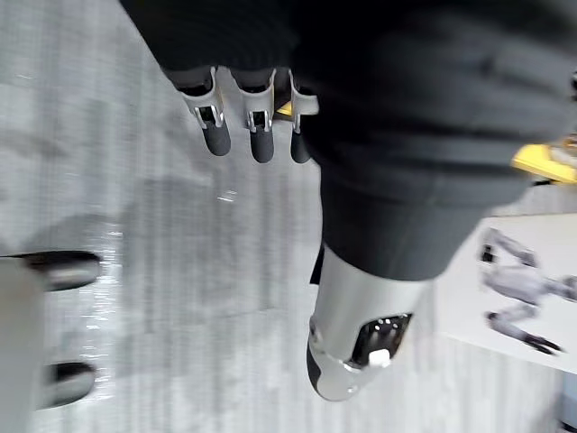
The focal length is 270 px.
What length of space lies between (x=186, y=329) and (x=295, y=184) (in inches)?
17.05

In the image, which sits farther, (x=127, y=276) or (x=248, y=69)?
(x=127, y=276)

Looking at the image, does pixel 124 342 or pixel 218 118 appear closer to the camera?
pixel 218 118

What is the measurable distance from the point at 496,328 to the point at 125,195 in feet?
3.673

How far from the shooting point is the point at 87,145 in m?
0.504

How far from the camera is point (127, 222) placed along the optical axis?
53.0 centimetres

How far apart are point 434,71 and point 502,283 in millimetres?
1065

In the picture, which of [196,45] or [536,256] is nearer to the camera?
[196,45]

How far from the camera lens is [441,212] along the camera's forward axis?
5.5 centimetres

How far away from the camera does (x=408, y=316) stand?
74 mm

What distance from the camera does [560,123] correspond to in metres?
0.052

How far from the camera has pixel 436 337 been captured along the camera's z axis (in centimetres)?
103.3

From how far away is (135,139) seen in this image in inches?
21.33

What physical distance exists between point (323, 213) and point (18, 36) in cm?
68.7

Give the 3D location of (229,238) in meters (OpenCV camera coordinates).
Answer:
(-0.158, 0.036, 0.627)

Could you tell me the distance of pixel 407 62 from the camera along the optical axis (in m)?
0.043

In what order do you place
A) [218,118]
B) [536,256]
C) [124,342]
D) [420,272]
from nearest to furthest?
[420,272] < [218,118] < [124,342] < [536,256]

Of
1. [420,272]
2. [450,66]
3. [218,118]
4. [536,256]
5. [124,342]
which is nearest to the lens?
[450,66]

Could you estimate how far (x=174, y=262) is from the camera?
22.39 inches

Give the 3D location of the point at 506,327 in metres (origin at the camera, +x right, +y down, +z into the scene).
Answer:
(0.660, 0.333, 0.860)

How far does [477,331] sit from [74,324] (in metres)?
1.132

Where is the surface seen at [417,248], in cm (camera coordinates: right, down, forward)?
(2.7, 0.6, 6.0)

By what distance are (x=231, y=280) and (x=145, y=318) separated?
0.182 meters
